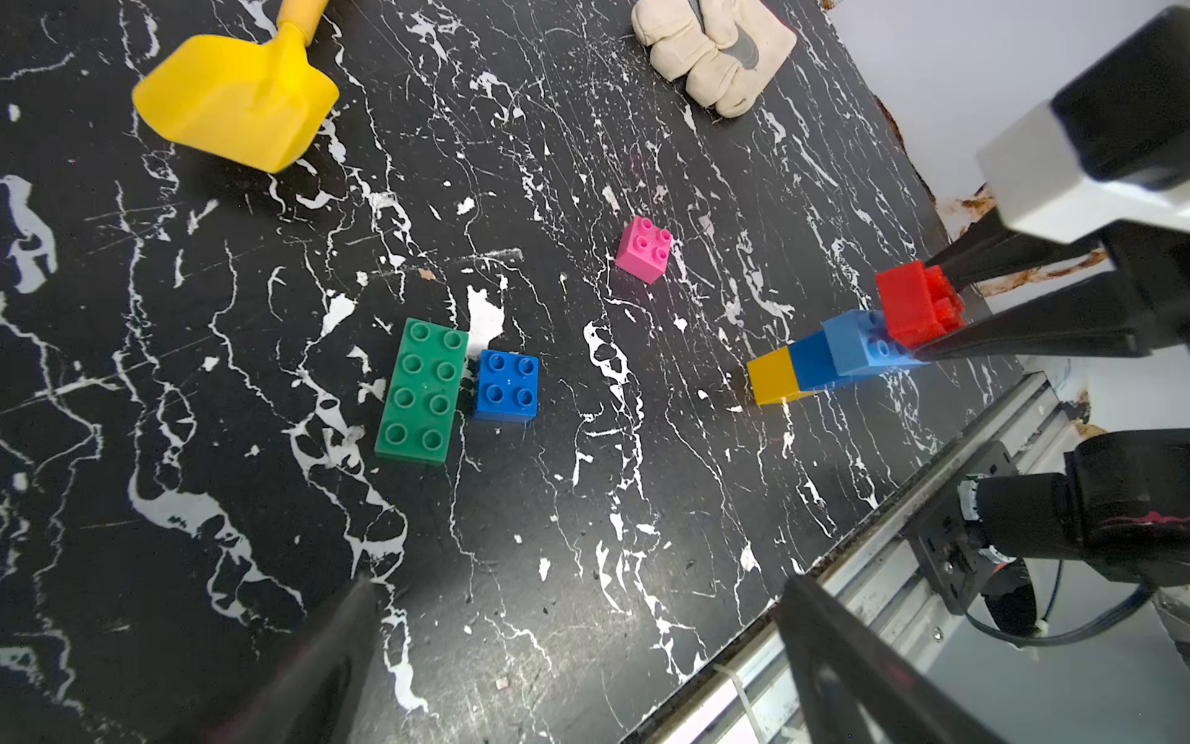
**Question:** Planning a pinch grasp: is the pink brick narrower than the 20mm finger gap? Write 1 for yes and 0 for no.
**Answer:** 0

